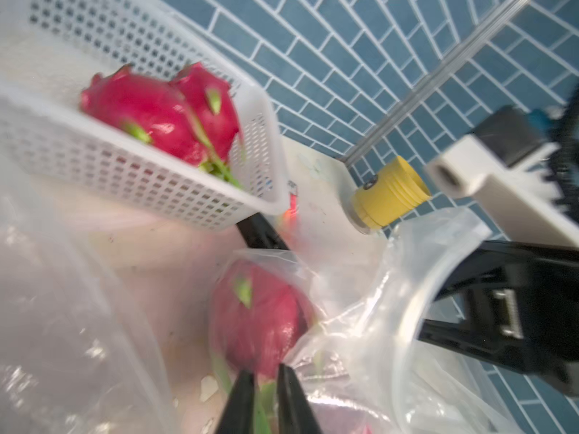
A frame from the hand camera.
[request] Depth ordering question: the spot at pixel <99, 339> in front of the spot at pixel <403, 130> relative to the camera? Return a boolean.
[reply] True
[request] Farther one, the spot at pixel <264, 233> or the spot at pixel <100, 248>?
[reply] spot at pixel <264, 233>
[request] Out of the spot at pixel <333, 192> and the spot at pixel <104, 345>, which is closer in?
[reply] spot at pixel <104, 345>
[request] The spot at pixel <133, 283> — depth in millimeters? Leave out the unit.
[reply] 211
[request] Distance, the spot at pixel <133, 283> to the spot at pixel <264, 233> in millimeters? Leave out the unit.
[reply] 165
